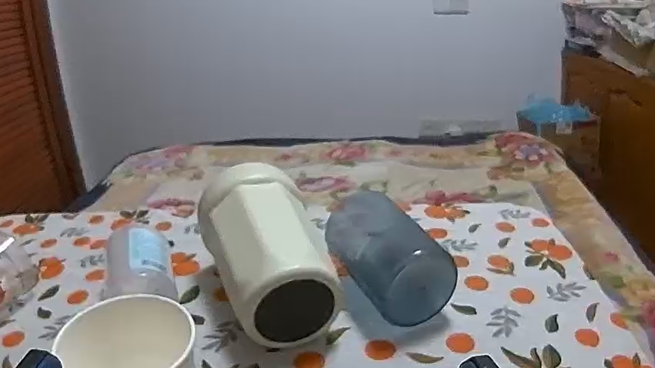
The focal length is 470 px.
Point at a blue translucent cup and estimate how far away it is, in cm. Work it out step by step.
Location: (388, 259)
Edge pixels: (358, 290), (419, 226)
Apparent size = √((419 − 358)² + (290 − 226)²) = 88 px
Physical size ≈ 6.3 cm
Distance = focal length × physical size / apparent size = 470 × 6.3 / 88 = 33.6 cm
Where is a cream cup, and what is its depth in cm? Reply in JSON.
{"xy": [269, 255], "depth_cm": 29.6}
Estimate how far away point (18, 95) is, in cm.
119.8
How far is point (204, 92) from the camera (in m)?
2.264
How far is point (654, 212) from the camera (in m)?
1.238
